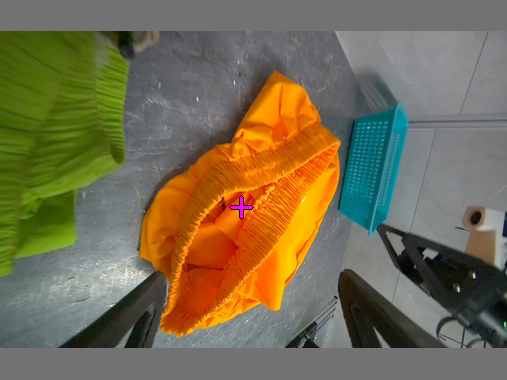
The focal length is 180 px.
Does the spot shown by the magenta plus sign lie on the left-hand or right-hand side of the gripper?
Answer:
left
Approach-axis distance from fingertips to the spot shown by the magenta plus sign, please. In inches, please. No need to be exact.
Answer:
5 inches
